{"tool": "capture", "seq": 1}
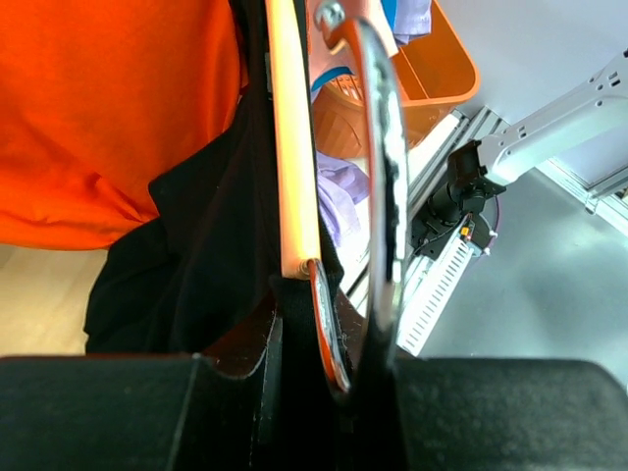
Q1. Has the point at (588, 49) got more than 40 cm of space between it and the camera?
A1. Yes

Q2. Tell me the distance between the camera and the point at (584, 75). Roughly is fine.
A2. 69 cm

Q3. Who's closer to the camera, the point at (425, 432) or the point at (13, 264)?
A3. The point at (425, 432)

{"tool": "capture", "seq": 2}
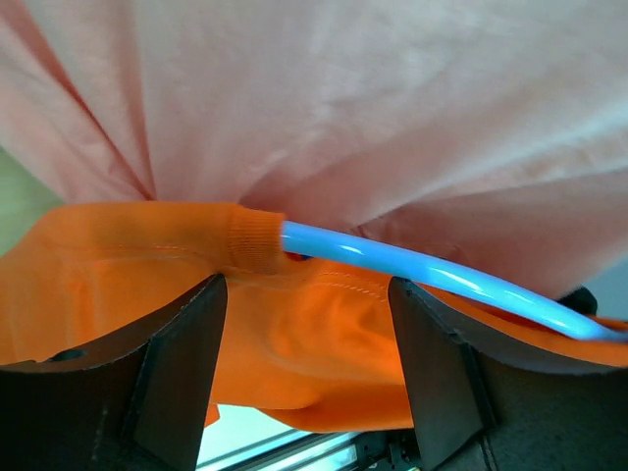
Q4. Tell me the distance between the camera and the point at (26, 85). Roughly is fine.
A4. 23 cm

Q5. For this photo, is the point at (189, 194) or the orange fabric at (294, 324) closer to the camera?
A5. The orange fabric at (294, 324)

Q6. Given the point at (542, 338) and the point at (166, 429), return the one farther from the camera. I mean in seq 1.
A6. The point at (542, 338)

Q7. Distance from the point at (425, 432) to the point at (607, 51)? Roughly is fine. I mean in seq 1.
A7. 85 cm

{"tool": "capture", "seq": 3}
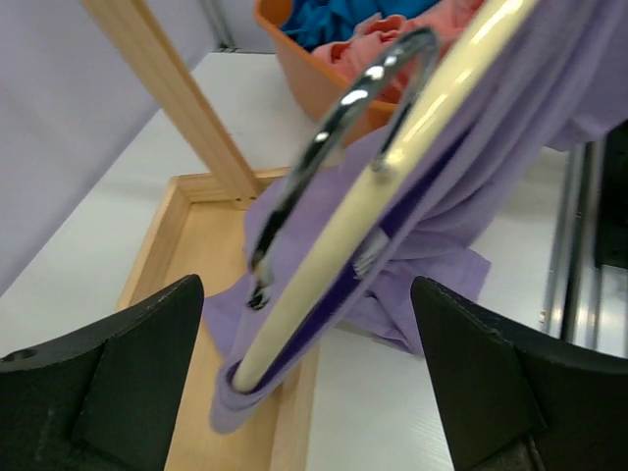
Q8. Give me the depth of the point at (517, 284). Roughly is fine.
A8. 40 cm

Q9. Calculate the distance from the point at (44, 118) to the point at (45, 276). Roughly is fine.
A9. 24 cm

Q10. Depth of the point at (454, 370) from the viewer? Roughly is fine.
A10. 11 cm

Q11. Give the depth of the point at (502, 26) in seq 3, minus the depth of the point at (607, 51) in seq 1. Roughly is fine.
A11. -53 cm

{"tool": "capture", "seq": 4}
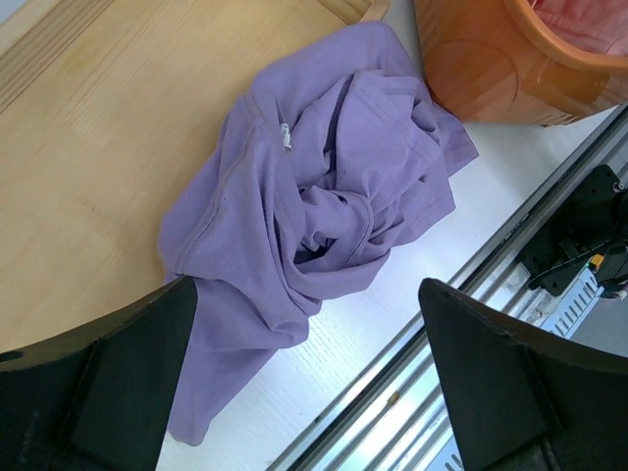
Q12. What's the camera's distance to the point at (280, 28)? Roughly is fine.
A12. 41 cm

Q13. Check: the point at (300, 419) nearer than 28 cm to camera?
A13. No

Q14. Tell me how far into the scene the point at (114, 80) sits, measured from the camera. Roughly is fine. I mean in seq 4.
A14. 36 cm

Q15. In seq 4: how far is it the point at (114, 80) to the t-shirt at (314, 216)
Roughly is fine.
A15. 24 cm

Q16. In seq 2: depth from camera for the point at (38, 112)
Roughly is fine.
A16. 25 cm

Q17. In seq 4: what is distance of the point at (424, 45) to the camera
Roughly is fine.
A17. 43 cm

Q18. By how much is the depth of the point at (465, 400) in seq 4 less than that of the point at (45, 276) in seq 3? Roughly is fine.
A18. 47 cm

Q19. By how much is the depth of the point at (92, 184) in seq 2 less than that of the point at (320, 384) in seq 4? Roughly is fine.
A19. 8 cm

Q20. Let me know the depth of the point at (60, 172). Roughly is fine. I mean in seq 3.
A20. 63 cm

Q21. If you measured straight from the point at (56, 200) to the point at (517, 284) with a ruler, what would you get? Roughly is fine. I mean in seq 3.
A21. 69 cm

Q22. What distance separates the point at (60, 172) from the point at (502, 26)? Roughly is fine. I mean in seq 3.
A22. 70 cm

